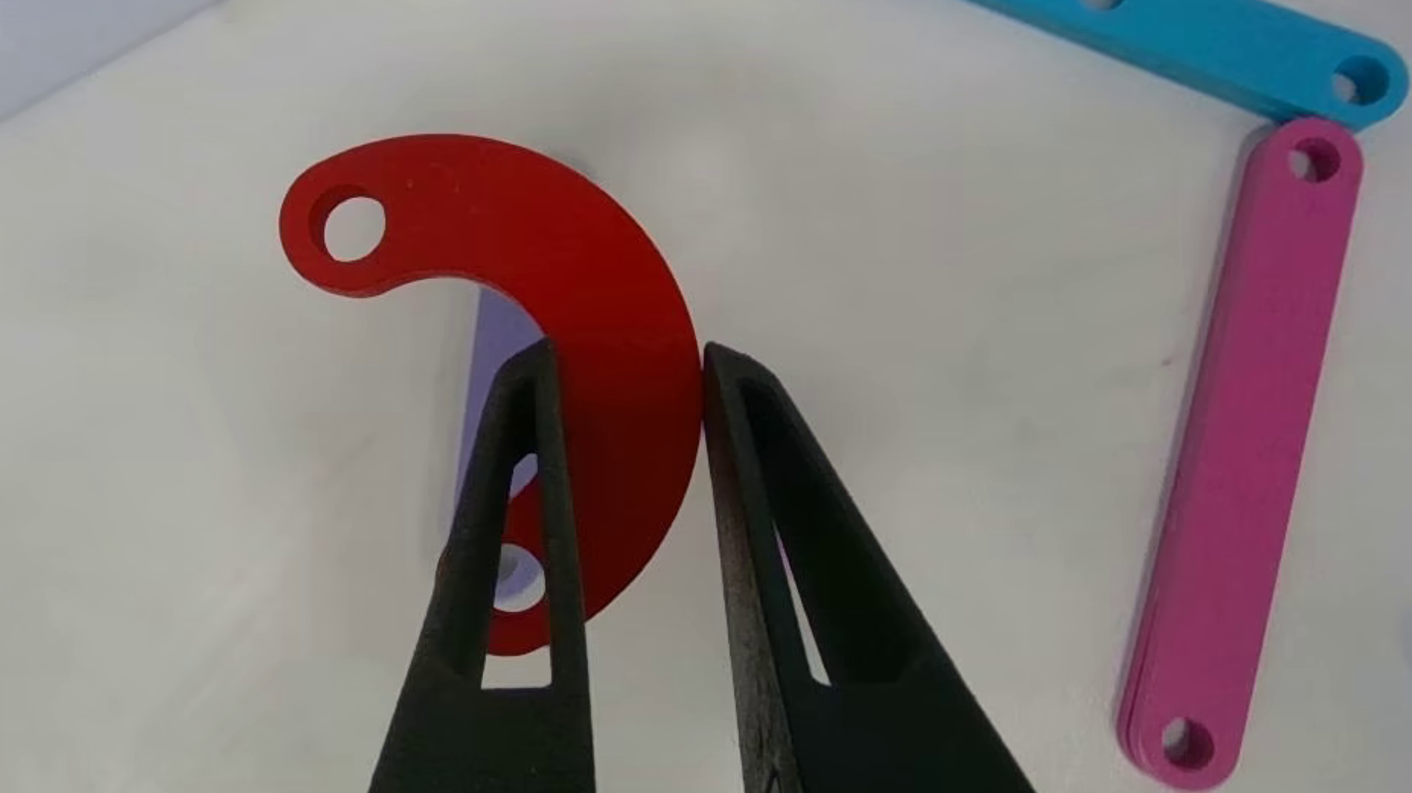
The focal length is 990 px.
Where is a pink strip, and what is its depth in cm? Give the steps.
Location: (1220, 536)
Opposite edges: (1168, 784), (1309, 119)
Span in the image = sqrt((1309 - 1168)^2 + (784 - 119)^2) = 680 px
Actual span ≈ 12.9 cm
Depth = focal length * actual span / span in the image = 990 * 12.9 / 680 = 18.8 cm
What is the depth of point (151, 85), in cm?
21.7
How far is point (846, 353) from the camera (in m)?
0.196
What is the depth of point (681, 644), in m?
0.191
